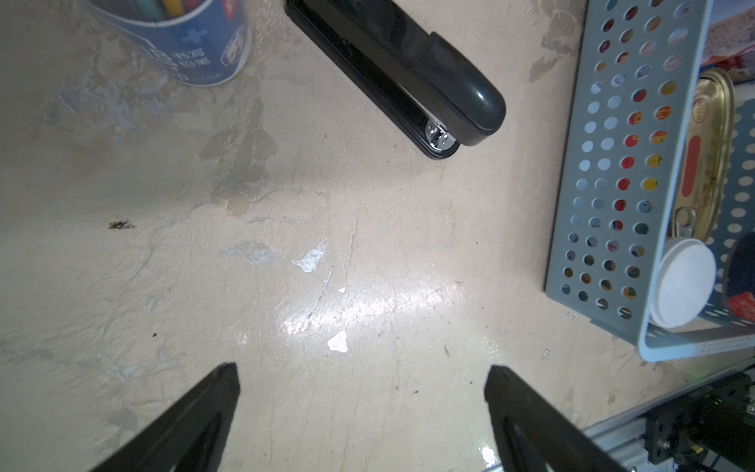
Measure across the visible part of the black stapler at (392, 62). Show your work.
Actual size: about 5.5 cm
Edges: (364, 92), (424, 31)
Size in the image = sqrt((424 - 364)^2 + (92 - 31)^2) = 86 px
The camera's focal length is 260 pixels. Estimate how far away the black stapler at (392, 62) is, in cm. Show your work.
Distance from the camera = focal length * actual size / size in the image = 260 * 5.5 / 86 = 16.6 cm
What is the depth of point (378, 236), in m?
0.211
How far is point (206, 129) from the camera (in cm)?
17.1
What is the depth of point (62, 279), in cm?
16.1
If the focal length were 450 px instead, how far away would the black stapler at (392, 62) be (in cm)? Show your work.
Distance from the camera = focal length * actual size / size in the image = 450 * 5.5 / 86 = 28.8 cm
